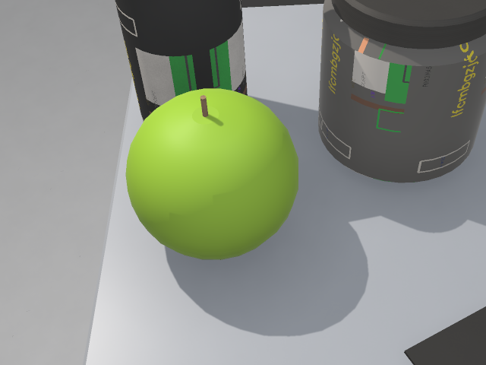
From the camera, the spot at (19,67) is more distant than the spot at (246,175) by 1.44 m.
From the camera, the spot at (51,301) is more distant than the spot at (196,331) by 0.93 m.
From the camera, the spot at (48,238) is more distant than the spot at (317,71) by 0.91 m.
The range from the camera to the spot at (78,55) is 1.74 m.
